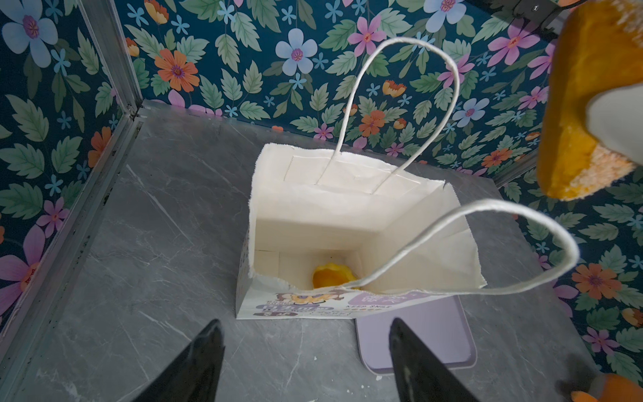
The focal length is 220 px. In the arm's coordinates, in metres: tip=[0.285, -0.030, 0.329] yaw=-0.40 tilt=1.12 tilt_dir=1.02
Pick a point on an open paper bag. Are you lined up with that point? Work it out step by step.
Open paper bag: at (347, 195)
Spot straight below the gripper: (243, 366)
Gap right in the picture ≈ 0.076 m
Gap up in the picture ≈ 0.146 m
Picture right, in the arm's axes = (cos(yaw), sin(yaw)) = (cos(-0.40), sin(-0.40)) = (0.921, -0.389)
Picture up, in the arm's axes = (-sin(yaw), cos(yaw)) = (0.389, 0.921)
Move = gap right · picture right + gap up · picture up = 0.076 · (0.921, -0.389) + 0.146 · (0.389, 0.921) = (0.127, 0.105) m
Target = tip + move = (0.285, -0.030) + (0.127, 0.105) = (0.412, 0.075) m
Length of the move = √(0.127² + 0.105²) = 0.165 m
Lined up (within 0.02 m)? 0.165 ≥ 0.02, so no
